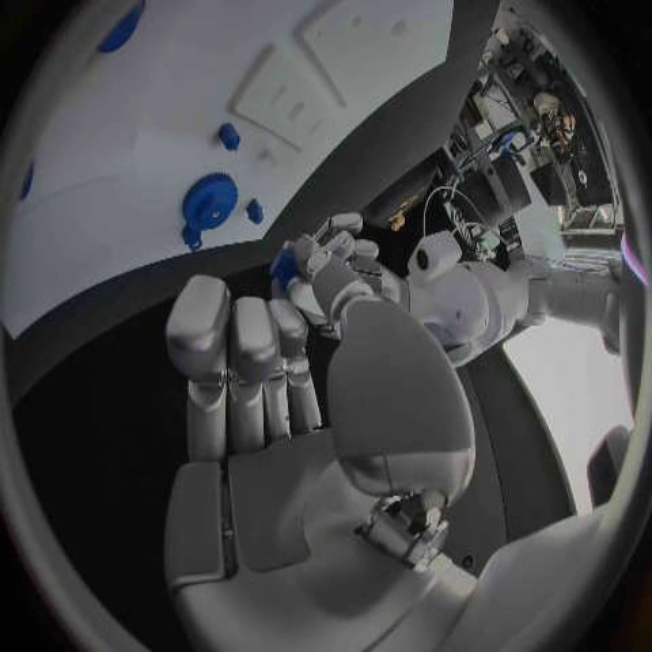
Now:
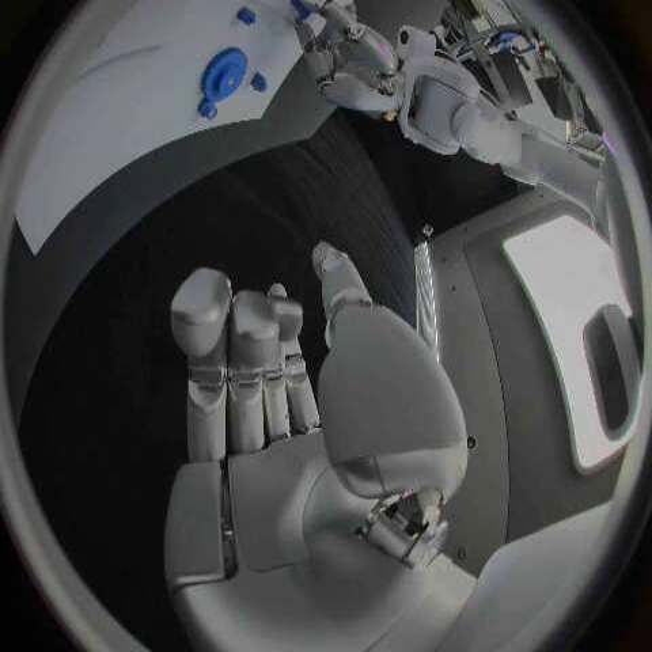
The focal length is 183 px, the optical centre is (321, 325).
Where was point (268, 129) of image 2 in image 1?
[267, 250]
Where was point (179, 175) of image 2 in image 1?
[168, 287]
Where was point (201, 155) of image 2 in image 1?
[193, 270]
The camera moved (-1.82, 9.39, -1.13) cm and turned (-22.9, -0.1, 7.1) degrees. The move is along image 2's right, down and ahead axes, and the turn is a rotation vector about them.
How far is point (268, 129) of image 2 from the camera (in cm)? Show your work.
In image 1: (267, 250)
Lens distortion: too large to triangulate
Estimated depth ≈ 32.7 cm
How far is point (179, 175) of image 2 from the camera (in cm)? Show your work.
In image 1: (168, 287)
Lens distortion: too large to triangulate
Estimated depth ≈ 20.9 cm
